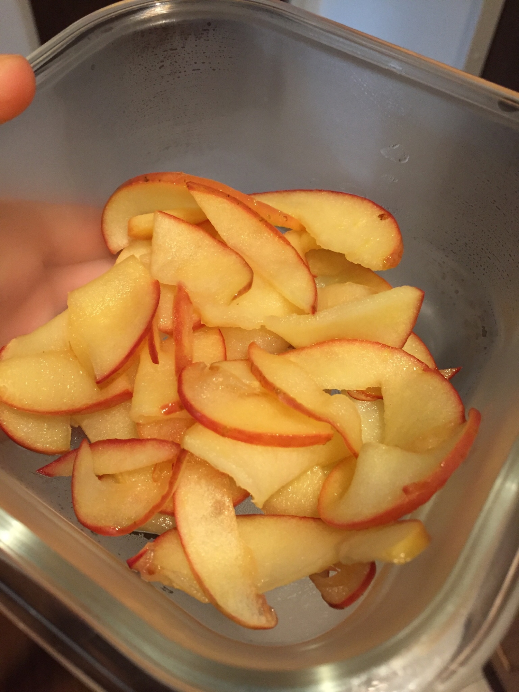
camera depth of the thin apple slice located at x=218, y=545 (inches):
8.0
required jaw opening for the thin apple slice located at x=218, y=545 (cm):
1.6
